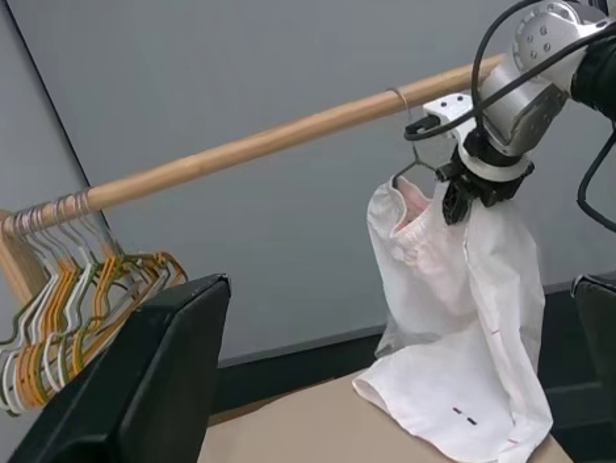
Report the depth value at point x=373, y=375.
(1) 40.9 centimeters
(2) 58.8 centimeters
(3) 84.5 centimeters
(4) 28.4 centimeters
2
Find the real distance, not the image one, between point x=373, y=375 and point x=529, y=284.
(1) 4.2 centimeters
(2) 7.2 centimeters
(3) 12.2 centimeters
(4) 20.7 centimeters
4
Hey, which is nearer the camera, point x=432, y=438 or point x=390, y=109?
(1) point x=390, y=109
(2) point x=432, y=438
2
